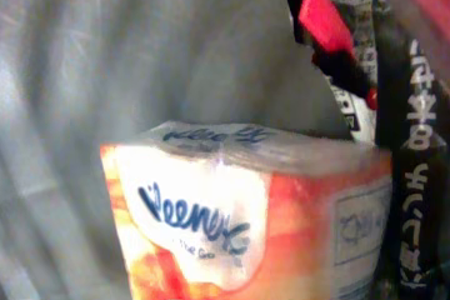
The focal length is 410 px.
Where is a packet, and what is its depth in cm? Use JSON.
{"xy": [251, 203], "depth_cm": 6.3}
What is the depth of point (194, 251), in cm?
7.1
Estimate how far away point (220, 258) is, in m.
0.07
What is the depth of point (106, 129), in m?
0.11
